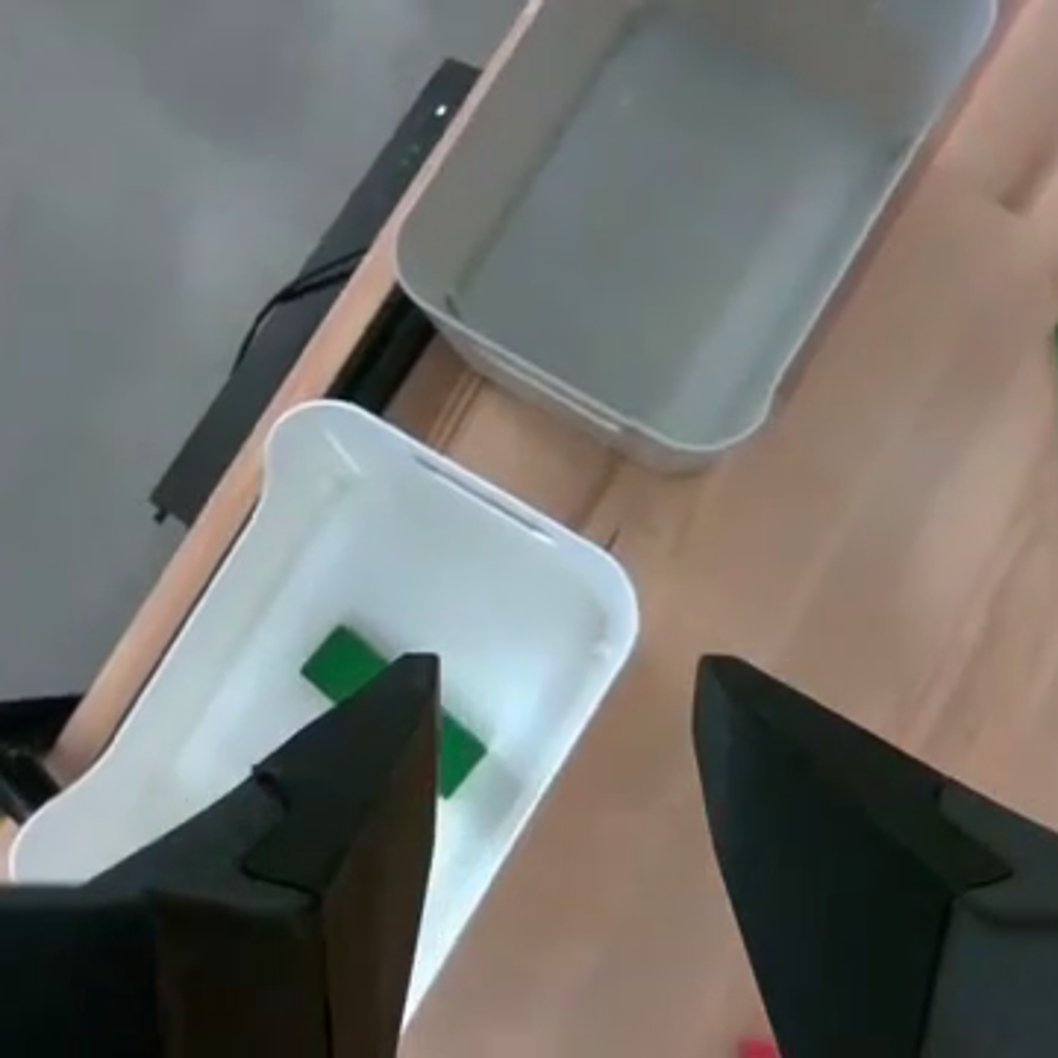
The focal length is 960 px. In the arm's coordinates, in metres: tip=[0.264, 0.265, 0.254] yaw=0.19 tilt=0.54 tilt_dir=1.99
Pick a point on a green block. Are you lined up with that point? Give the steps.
Green block: pixel (342, 665)
Where the gripper would land: (620, 707)
Offset right in the picture ~ -0.106 m
Offset up in the picture ~ 0.016 m
Picture right, in the arm's axes = (cos(yaw), sin(yaw)) = (cos(0.19), sin(0.19)) = (0.982, 0.189)
Picture up, in the arm's axes = (-sin(yaw), cos(yaw)) = (-0.189, 0.982)
Move = offset right * picture right + offset up * picture up = -0.106 * (0.982, 0.189) + 0.016 * (-0.189, 0.982) = (-0.107, -0.004) m
Goal = tip + move = (0.264, 0.265) + (-0.107, -0.004) = (0.157, 0.261) m
Distance to move = sqrt((-0.107)**2 + (-0.004)**2) = 0.107 m
Lined up (within 0.02 m)? 0.107 >= 0.02, so no
